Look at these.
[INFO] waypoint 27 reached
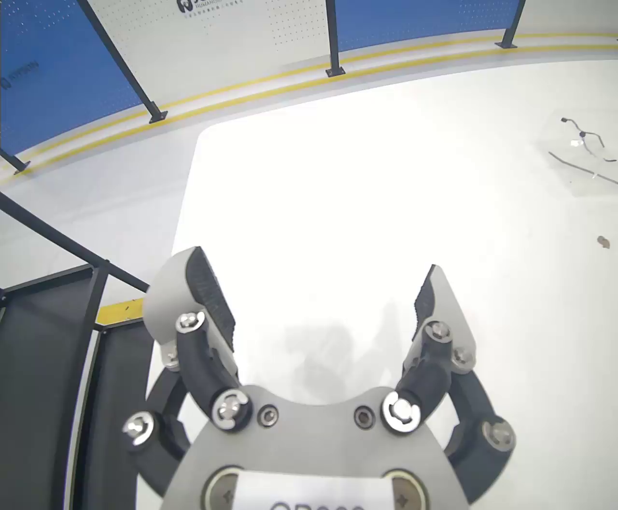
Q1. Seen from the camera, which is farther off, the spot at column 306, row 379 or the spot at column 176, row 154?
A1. the spot at column 176, row 154

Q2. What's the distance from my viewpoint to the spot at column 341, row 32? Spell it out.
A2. one hundred forty-four centimetres

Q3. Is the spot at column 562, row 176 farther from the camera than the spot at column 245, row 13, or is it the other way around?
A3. the spot at column 245, row 13

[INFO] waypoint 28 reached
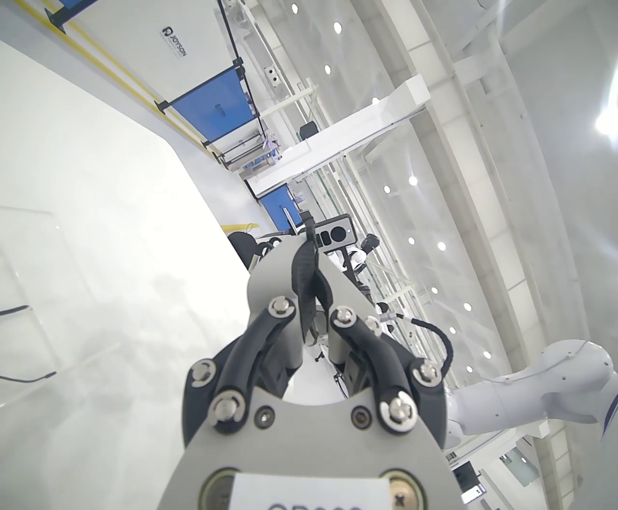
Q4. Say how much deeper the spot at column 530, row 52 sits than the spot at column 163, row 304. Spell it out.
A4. one hundred sixty-nine centimetres

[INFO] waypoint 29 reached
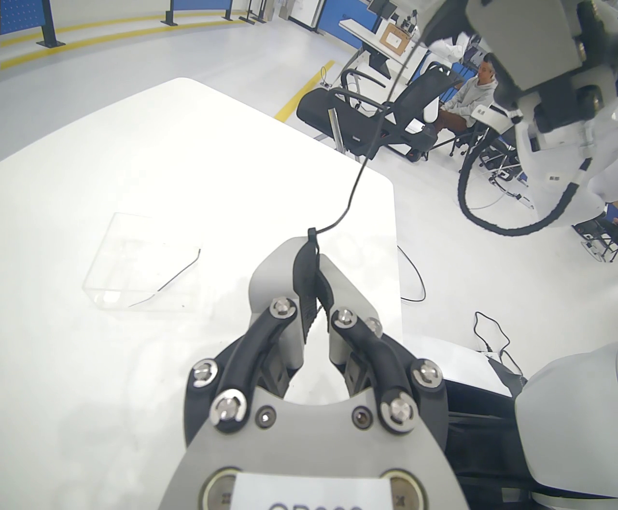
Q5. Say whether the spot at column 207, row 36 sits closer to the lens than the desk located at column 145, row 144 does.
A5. nope

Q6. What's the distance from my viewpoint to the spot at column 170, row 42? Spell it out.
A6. two hundred two centimetres

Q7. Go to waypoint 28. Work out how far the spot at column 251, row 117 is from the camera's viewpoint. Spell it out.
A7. three hundred fifty-eight centimetres

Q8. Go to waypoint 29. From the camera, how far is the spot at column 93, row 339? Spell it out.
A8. twenty centimetres

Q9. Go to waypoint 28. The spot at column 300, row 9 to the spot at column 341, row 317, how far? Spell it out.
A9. six hundred thirty-nine centimetres

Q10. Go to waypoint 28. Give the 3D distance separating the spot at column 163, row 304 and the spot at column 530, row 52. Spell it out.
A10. three hundred forty-nine centimetres

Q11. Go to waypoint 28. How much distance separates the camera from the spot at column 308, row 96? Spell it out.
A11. four hundred ninety-eight centimetres

